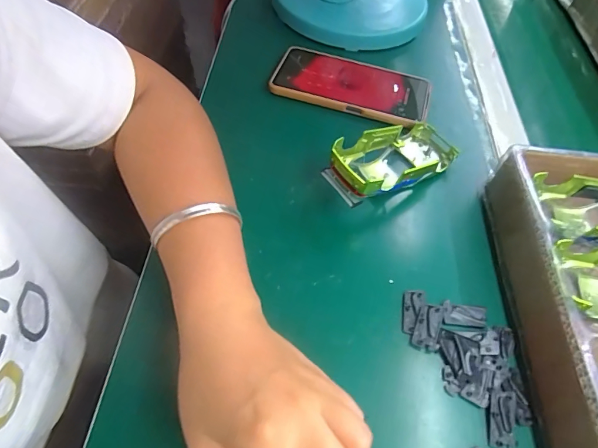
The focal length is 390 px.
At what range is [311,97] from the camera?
395 millimetres

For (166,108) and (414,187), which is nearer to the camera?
(166,108)

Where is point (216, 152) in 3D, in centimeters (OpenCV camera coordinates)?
(-6.3, -5.5, 30.6)

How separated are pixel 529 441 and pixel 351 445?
5.29 inches

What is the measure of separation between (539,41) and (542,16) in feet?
0.13

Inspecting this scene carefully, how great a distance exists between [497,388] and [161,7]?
111.2 centimetres

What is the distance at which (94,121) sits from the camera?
273 millimetres

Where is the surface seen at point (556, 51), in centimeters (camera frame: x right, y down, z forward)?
(39.6, -26.5, 56.0)

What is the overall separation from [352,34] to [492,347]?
0.37 m

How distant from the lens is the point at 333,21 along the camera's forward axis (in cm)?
44.8

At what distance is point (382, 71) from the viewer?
419mm

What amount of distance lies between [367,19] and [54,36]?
1.107 ft

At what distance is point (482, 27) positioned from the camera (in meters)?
0.51

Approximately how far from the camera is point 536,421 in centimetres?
23.8

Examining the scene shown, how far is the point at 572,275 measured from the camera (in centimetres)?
28.6

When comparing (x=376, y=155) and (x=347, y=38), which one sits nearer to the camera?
(x=376, y=155)

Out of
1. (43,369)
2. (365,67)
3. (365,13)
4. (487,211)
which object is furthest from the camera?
(365,13)

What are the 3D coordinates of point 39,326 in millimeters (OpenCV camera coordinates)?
(-167, 66, 268)

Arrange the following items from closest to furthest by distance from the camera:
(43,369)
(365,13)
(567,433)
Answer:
(567,433) < (43,369) < (365,13)

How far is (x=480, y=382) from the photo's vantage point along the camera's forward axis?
0.819 feet

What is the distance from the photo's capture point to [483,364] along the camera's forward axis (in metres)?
0.26

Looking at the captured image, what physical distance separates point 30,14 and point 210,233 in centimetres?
16.1
